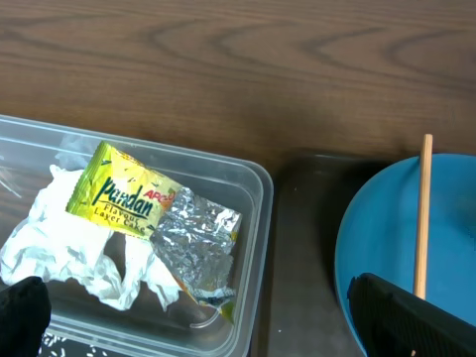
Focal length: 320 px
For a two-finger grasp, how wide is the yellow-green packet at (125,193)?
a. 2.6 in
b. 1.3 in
a.
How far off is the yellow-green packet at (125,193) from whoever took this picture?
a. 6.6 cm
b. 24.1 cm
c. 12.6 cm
b.
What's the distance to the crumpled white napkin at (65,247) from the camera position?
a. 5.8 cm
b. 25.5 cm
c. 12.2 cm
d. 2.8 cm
b.
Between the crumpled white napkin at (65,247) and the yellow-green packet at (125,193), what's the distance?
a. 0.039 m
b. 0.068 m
b.
